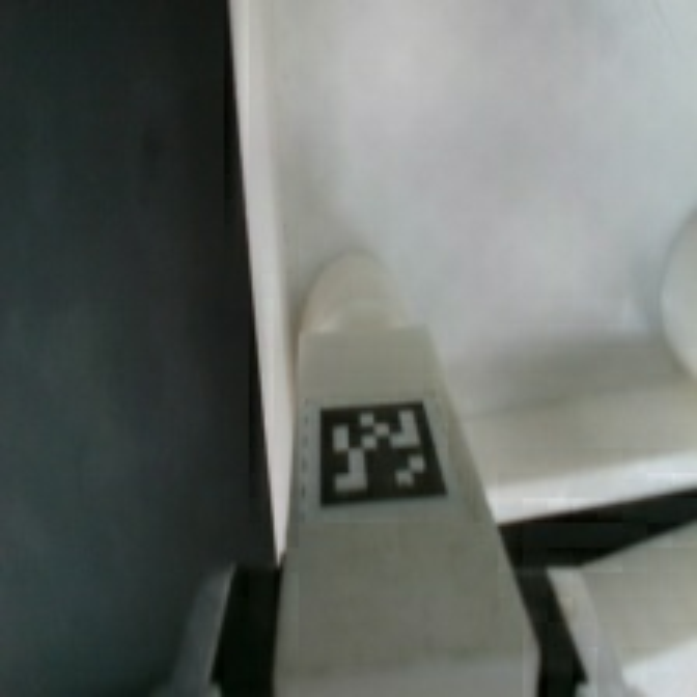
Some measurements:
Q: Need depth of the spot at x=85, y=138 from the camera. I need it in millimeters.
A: 139 millimeters.
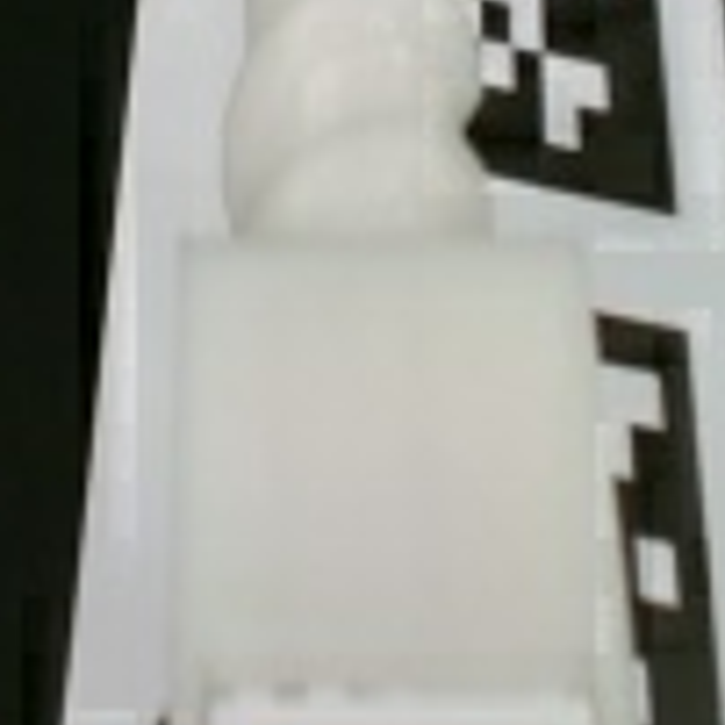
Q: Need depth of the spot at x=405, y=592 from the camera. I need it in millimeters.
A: 77 millimeters.
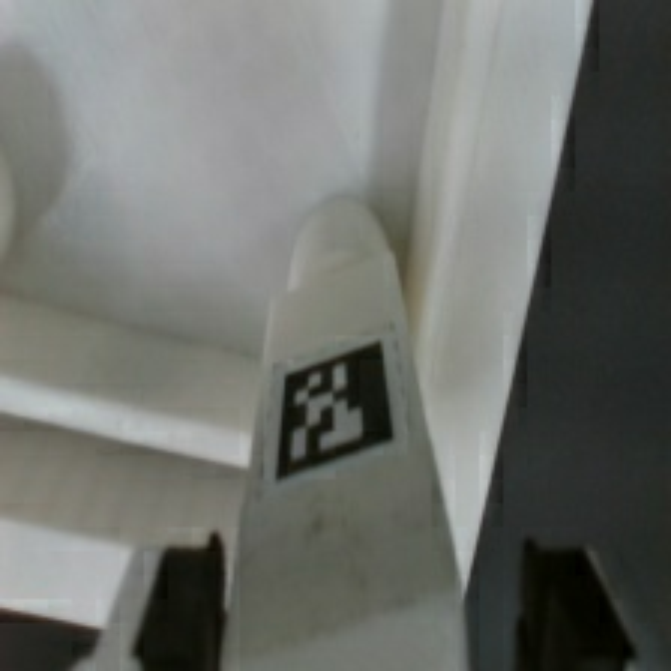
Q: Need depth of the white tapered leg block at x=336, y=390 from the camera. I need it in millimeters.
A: 88 millimeters.
